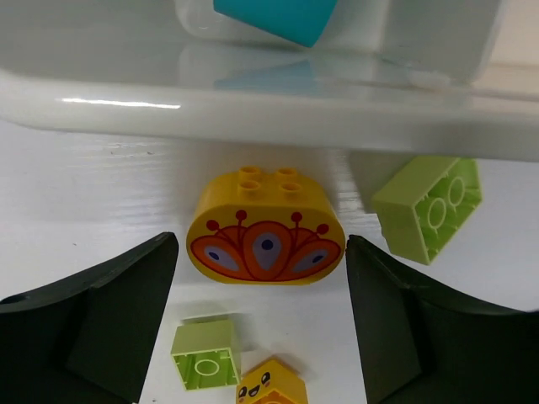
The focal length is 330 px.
If a pointer moved straight across the picture from right to left, would it pass the orange-yellow lego at column 267, row 236 before the green lego at column 429, row 206?
No.
Splitting the image down the middle and listing items per half, on which half's list, left or right, does the green lego at column 429, row 206 appear?
Right.
